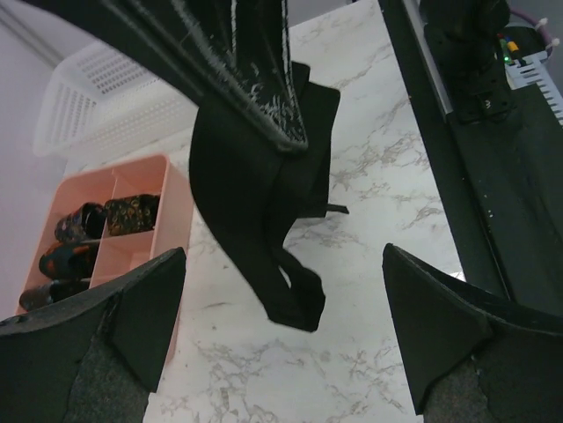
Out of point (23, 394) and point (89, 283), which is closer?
point (23, 394)

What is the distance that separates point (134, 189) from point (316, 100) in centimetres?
50.6

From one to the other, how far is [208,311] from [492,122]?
45.0 cm

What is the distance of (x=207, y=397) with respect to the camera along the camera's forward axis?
425 millimetres

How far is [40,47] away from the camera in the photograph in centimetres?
71.6

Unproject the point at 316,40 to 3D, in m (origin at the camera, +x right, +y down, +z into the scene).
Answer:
(0.054, -0.316, 0.627)

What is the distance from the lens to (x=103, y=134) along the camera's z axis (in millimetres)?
607

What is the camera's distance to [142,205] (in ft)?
1.59

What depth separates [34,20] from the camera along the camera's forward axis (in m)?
0.69

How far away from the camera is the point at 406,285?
120 mm

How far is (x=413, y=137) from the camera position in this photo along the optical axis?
1.559 feet

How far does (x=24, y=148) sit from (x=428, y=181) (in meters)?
0.72

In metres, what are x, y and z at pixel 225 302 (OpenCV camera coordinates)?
(-0.083, 0.122, 0.471)

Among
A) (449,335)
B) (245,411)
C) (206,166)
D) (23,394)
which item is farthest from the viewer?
(245,411)

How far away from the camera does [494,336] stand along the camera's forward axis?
0.07 metres

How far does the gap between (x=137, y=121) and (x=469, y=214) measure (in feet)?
1.76

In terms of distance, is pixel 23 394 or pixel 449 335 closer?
pixel 23 394

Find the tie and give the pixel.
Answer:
(259, 194)
